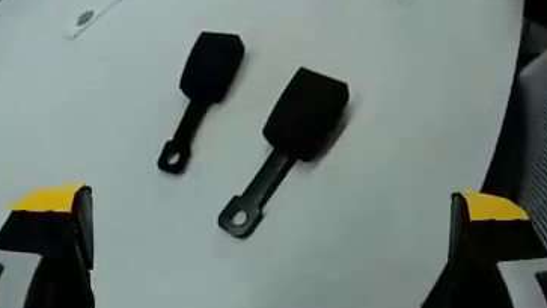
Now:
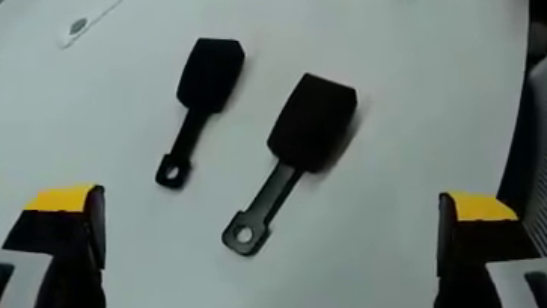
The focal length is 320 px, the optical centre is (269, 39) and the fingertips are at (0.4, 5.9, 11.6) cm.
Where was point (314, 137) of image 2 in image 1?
[307, 128]
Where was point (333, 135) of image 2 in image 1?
[326, 126]
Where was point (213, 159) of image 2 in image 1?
[212, 146]
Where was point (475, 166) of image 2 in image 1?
[464, 162]
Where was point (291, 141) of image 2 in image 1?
[285, 131]
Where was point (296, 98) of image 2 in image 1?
[291, 91]
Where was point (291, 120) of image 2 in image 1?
[287, 112]
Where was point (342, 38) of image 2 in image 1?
[339, 34]
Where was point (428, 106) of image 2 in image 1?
[418, 102]
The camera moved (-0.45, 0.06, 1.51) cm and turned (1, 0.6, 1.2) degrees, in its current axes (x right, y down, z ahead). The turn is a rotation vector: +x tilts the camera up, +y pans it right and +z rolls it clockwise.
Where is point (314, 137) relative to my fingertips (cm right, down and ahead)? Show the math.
In image 1: (307, 128)
Lens distortion: small
Without the rotation = (307, 128) rotated by (-1, -0.6, -1.2) degrees = (306, 133)
Shift in x = 306 - 314 = -8 px, too small to triangulate
Depth ≈ 22.6 cm
Right of the camera ≈ 3.3 cm
Down from the camera ≈ 7.2 cm
Offset = (right, down, depth) - fingertips = (3.3, 7.2, 22.6) - (0.4, 5.9, 11.6) = (2.9, 1.3, 11.0) cm
Is that point where the fingertips would close? no
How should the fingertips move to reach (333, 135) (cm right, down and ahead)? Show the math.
In image 1: (326, 126)
Lens distortion: small
Without the rotation = (326, 126) rotated by (-1, -0.6, -1.2) degrees = (325, 131)
Shift in x = 325 - 333 = -8 px, too small to triangulate
Depth ≈ 23.2 cm
Right of the camera ≈ 4.9 cm
Down from the camera ≈ 7.2 cm
Offset = (right, down, depth) - fingertips = (4.9, 7.2, 23.2) - (0.4, 5.9, 11.6) = (4.5, 1.3, 11.6) cm
Is that point where the fingertips would close? no
